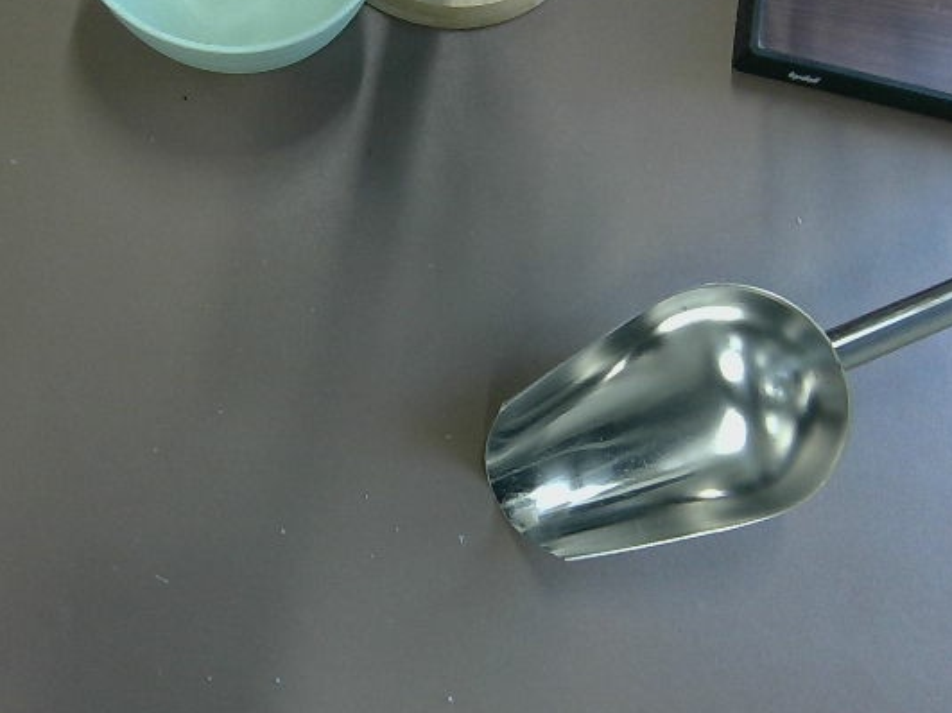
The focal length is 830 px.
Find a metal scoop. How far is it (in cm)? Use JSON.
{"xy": [700, 420], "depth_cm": 35.0}
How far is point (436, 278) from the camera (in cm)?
37.9
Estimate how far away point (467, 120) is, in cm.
39.9
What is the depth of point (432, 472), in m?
0.359
